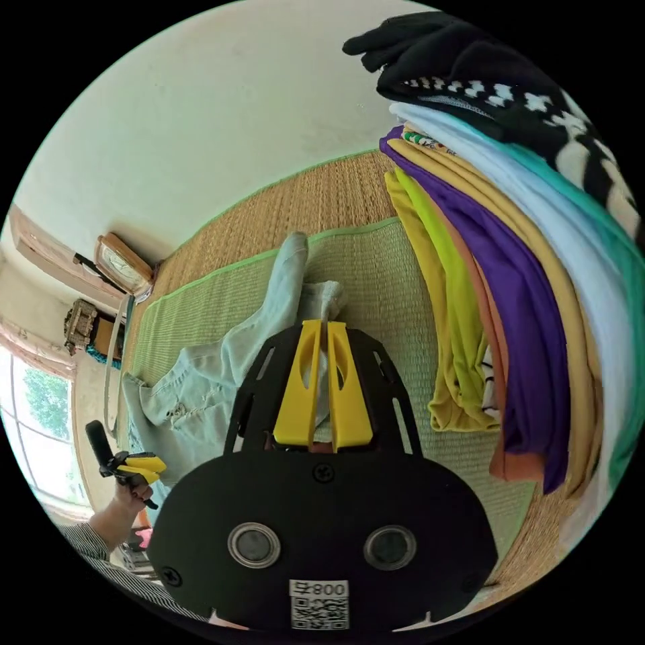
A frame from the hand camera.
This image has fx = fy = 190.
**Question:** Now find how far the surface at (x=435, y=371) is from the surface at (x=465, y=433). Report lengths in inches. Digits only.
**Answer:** 2.5

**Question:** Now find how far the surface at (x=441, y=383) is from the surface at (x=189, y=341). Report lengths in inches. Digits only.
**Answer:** 17.0

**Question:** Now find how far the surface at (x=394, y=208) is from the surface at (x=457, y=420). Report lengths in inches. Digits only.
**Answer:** 10.2

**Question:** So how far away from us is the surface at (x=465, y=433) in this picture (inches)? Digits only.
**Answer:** 4.7

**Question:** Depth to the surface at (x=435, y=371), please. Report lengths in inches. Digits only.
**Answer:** 5.8

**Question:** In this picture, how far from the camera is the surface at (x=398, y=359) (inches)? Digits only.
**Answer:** 6.8

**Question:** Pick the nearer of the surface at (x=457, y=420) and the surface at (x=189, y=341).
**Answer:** surface at (x=457, y=420)

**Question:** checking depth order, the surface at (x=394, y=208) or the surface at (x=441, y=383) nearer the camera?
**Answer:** surface at (x=441, y=383)

